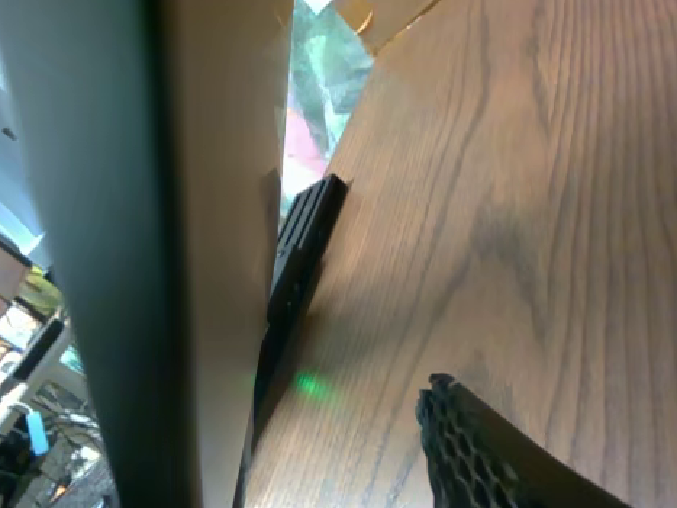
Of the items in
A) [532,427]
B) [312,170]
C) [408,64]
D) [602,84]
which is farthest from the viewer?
[312,170]

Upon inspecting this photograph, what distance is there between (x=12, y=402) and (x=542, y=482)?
145.4cm

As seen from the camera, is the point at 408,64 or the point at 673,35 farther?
the point at 408,64

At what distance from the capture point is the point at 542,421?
0.617ft

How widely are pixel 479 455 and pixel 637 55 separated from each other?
29.8cm

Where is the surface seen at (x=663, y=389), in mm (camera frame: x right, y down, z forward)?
(107, 45, 167)

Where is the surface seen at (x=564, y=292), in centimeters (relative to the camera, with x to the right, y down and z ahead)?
(9.9, 1.7, 21.8)

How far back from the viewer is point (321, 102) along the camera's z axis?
0.865 m

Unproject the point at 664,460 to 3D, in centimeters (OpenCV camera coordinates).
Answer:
(9.9, 6.3, 15.4)

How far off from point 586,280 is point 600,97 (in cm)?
13.2

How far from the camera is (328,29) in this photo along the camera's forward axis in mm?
761

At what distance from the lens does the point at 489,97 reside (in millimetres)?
380

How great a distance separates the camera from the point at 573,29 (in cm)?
35.5

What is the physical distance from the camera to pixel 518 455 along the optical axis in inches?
2.81

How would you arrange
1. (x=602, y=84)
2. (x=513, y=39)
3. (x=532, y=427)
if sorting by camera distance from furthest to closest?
(x=513, y=39) → (x=602, y=84) → (x=532, y=427)

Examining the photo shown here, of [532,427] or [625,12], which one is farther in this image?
[625,12]

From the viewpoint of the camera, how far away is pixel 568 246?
0.764 feet

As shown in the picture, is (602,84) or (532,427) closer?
(532,427)

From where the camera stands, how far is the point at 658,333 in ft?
0.590

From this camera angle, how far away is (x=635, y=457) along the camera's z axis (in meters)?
0.160

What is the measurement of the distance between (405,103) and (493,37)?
0.340 feet

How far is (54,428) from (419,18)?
4.241ft

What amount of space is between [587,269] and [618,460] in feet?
0.276
